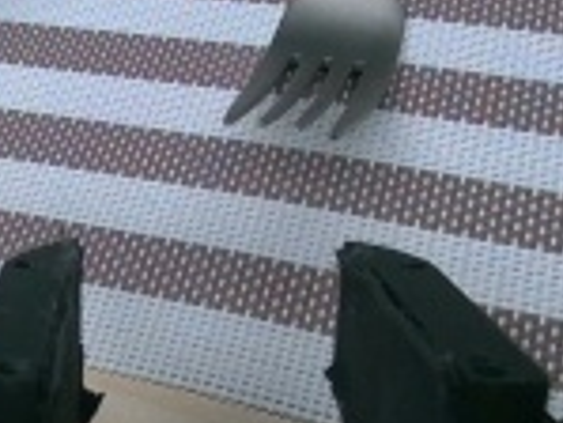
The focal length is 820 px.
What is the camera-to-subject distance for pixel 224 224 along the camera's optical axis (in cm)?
14.5

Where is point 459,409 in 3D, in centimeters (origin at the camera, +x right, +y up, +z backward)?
(1.4, -1.7, -7.1)

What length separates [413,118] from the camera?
0.507 feet

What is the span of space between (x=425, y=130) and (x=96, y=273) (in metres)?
0.064

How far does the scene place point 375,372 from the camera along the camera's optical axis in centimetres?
8.8

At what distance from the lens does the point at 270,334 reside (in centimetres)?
13.4

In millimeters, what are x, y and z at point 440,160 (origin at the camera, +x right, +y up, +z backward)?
(26, 9, -149)

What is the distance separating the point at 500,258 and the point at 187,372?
0.176ft

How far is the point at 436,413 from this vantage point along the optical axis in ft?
0.240

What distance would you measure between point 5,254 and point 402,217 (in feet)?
0.231

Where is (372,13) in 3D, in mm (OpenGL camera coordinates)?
(16, 38, -164)

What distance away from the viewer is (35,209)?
0.149m

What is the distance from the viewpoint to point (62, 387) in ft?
0.244

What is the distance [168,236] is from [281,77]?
38 mm

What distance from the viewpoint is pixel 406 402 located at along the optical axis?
7.9 centimetres

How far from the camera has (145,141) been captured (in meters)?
0.155
